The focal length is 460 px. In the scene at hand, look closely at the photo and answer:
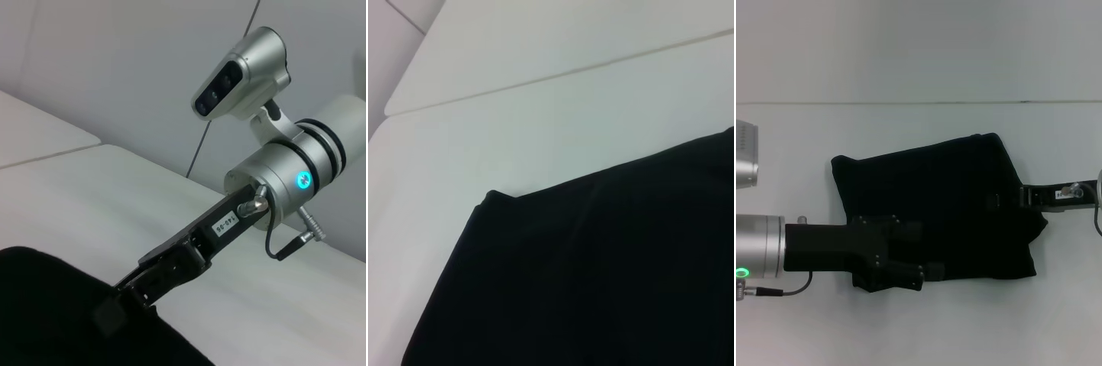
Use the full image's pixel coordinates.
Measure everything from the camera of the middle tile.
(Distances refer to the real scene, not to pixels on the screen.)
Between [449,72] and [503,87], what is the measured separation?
0.158 metres

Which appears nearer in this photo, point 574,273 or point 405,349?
point 574,273

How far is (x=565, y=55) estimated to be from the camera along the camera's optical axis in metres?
0.461

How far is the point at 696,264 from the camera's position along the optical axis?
0.246 m

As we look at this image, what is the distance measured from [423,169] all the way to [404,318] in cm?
18.5

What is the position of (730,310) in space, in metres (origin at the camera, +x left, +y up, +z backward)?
(-0.087, -0.062, -0.222)

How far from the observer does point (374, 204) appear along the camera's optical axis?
56.9 centimetres

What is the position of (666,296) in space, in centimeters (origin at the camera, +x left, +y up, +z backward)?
(-6.2, -6.1, -24.6)

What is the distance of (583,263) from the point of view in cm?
29.4

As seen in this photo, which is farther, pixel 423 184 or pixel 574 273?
pixel 423 184

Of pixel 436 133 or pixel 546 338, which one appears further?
pixel 436 133

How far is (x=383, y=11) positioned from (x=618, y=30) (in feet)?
1.581

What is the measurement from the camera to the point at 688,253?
25.3 cm

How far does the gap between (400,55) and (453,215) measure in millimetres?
442

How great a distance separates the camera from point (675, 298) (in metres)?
0.243

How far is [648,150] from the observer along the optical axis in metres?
0.322

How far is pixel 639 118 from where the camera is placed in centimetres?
34.4
